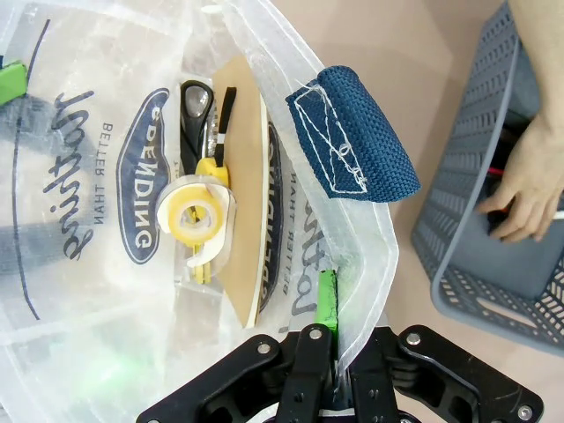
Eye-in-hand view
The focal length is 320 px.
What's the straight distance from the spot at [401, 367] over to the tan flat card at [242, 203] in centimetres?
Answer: 13.1
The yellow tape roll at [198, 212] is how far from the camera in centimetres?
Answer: 21.1
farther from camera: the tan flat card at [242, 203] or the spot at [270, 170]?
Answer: tan flat card at [242, 203]
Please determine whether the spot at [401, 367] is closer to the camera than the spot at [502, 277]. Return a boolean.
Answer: true
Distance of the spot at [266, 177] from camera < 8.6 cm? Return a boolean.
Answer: false
